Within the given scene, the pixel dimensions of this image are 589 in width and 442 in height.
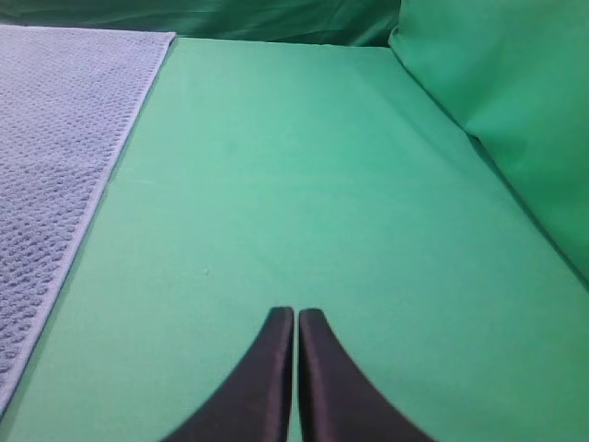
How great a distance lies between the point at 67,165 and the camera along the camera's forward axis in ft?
1.240

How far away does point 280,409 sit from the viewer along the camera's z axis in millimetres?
76

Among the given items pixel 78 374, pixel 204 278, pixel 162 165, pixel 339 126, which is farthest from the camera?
pixel 339 126

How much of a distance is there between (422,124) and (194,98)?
25.0 cm

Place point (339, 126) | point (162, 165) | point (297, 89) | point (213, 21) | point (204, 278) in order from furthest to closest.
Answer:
point (213, 21)
point (297, 89)
point (339, 126)
point (162, 165)
point (204, 278)

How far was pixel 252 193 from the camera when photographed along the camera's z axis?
0.373m

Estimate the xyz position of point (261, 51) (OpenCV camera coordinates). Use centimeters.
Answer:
(-4.5, -21.8, 62.6)

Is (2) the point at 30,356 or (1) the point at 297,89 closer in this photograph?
(2) the point at 30,356

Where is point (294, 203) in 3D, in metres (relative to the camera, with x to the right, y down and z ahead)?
(0.000, -0.005, 0.367)

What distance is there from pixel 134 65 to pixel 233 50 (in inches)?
5.37

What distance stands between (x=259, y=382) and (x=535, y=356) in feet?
0.798

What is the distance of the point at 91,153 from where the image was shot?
0.398m

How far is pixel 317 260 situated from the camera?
318 millimetres

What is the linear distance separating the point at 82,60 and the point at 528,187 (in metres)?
0.513

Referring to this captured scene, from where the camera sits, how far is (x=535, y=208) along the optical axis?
1.186 feet

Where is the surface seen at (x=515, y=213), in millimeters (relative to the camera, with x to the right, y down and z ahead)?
(181, 3, 375)

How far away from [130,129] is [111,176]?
3.06 inches

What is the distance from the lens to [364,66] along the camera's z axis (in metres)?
0.606

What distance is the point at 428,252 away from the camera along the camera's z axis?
33.1cm

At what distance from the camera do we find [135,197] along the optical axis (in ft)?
1.175

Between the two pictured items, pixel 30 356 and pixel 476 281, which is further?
pixel 476 281

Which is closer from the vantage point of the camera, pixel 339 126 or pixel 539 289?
pixel 539 289

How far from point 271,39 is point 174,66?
190 millimetres
